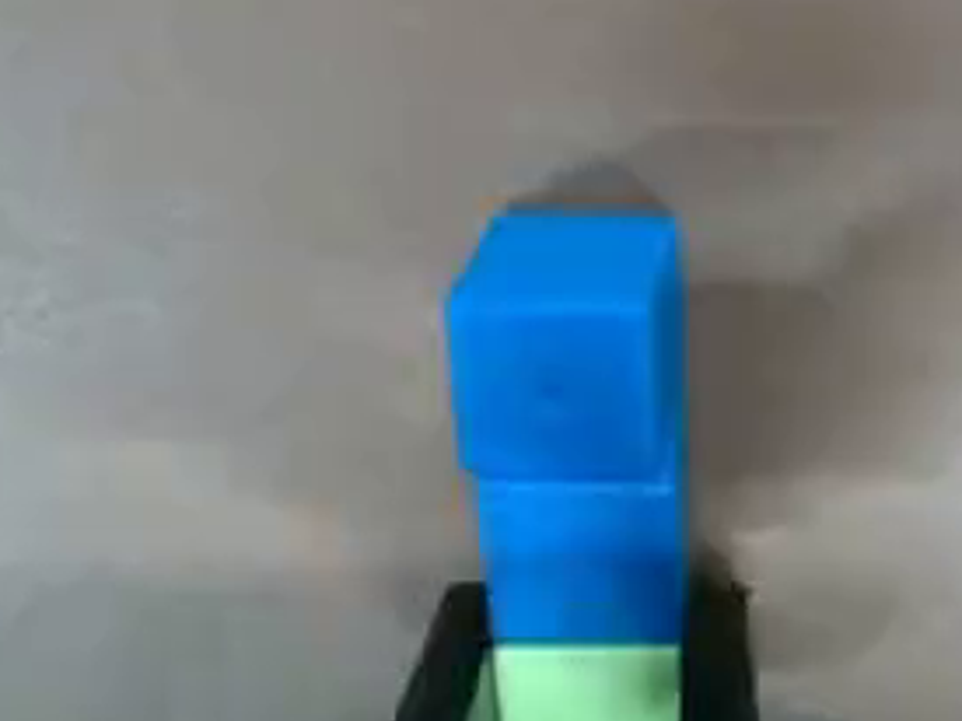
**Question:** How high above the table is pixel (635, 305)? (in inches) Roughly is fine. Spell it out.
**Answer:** One inch

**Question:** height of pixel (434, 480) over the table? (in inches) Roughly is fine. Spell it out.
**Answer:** Zero inches

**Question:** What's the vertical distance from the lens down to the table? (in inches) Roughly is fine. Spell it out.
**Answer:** Five inches

